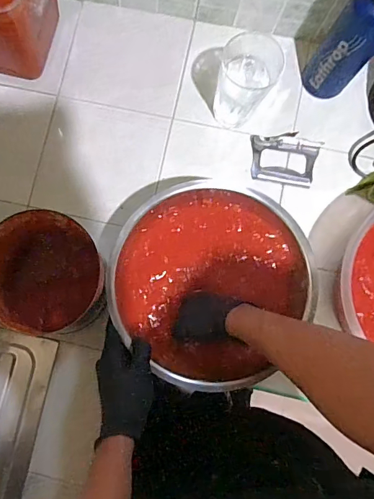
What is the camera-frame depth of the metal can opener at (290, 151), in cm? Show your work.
Edge pixels: (251, 148), (321, 148)
Actual span across the line of sight ≈ 11.6 cm
Span in the image = 321 - 251 = 70 px
Focal length ≈ 400 px
Depth = focal length × actual span / span in the image = 400 × 11.6 / 70 = 66.3 cm
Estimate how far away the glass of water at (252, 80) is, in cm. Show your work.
Edge pixels: (254, 32), (238, 128)
Actual span across the line of sight ≈ 15.1 cm
Span in the image = √((254 - 238)² + (128 - 32)²) = 97 px
Depth = focal length × actual span / span in the image = 400 × 15.1 / 97 = 62.3 cm
